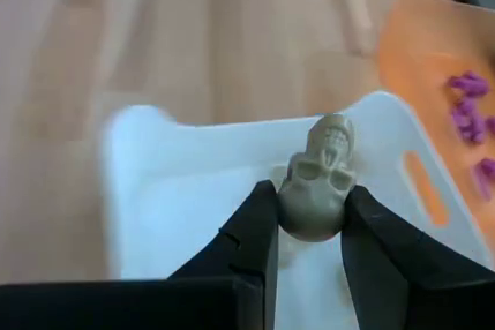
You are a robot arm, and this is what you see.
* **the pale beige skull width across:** 17 millimeters
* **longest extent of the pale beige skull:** 34 millimeters
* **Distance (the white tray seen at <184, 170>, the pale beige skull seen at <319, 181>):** 184 millimeters
